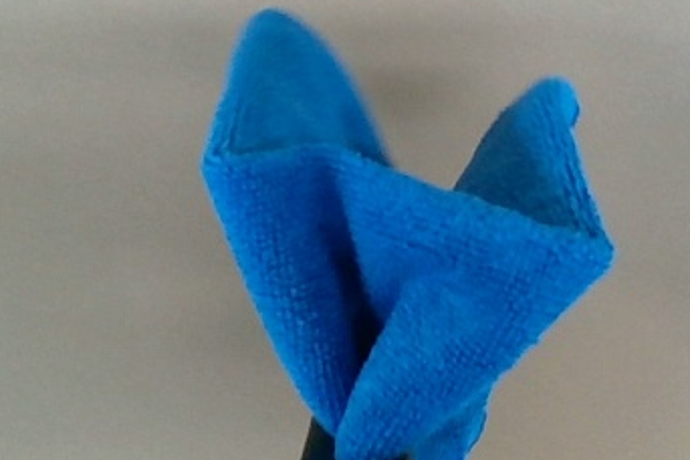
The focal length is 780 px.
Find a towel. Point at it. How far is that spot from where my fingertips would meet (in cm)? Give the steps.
Where the fingertips would meet: at (361, 454), depth ≈ 16.4 cm
Towel: at (400, 289), depth ≈ 14.4 cm
Ahead = object depth − fingertip depth = 14.4 − 16.4 = -2.0 cm
Right of the fingertips ≈ 0.9 cm
Down from the fingertips ≈ -3.8 cm
Distance = √(ahead² + right² + down²) = √((-2.0)² + 0.9² + (-3.8)²) = 4.4 cm
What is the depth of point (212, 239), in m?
0.45
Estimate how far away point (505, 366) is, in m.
0.14
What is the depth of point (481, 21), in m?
0.39
